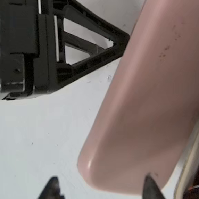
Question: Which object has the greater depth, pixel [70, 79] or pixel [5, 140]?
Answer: Pixel [5, 140].

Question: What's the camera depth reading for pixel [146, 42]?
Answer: About 12.3 centimeters.

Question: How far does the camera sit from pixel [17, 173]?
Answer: About 29.2 centimeters.

